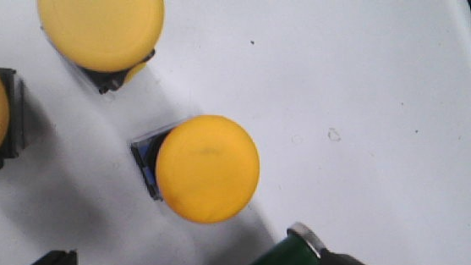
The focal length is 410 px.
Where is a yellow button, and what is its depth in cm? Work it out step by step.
Position in the image: (209, 165)
Endpoints: (184, 122), (231, 216)
Span in pixels = √((231 − 184)² + (216 − 122)²) = 105 px
Actual span ≈ 3.8 cm
Distance from the camera = focal length × actual span / span in pixels = 410 × 3.8 / 105 = 14.8 cm
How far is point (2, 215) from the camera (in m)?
0.198
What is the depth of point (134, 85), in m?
0.207
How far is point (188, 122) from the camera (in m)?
0.148
